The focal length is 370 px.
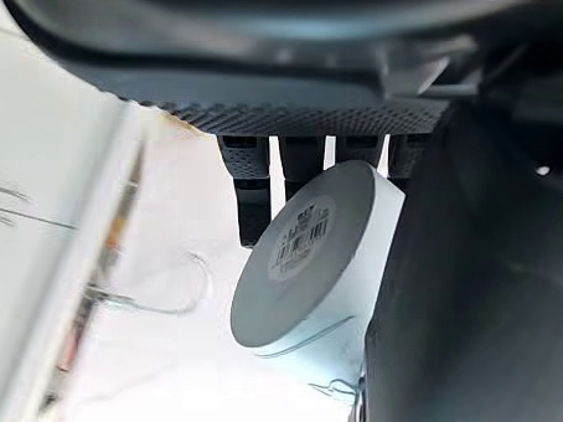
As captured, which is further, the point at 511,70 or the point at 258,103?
the point at 258,103

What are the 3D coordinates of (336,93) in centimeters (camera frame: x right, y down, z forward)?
(1.0, -2.0, 6.4)

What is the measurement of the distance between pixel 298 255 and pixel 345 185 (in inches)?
0.99

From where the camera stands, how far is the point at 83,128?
37.26 inches

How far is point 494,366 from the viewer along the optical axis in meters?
0.047

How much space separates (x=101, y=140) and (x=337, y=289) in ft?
3.145

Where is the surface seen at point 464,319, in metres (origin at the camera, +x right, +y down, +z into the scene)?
(0.025, 0.015, 0.048)

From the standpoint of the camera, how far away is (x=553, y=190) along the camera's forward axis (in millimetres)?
38

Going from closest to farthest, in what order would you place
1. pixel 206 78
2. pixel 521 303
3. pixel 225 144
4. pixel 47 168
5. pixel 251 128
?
pixel 521 303, pixel 206 78, pixel 251 128, pixel 225 144, pixel 47 168

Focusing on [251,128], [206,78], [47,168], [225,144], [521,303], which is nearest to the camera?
[521,303]

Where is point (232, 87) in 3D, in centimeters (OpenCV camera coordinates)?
(-0.8, -2.1, 6.5)

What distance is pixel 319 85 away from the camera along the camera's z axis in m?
0.062

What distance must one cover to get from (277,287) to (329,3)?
0.079m

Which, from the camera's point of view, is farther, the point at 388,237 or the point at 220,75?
the point at 388,237

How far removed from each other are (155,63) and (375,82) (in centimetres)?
3.4

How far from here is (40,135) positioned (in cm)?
91.4

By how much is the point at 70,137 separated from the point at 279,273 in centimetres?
97.2

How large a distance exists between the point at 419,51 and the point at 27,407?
1019mm

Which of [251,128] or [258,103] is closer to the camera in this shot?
[258,103]

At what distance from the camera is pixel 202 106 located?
0.076 meters

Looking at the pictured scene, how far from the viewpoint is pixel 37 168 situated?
89.4 centimetres

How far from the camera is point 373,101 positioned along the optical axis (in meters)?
0.066

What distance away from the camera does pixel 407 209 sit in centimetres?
6.0
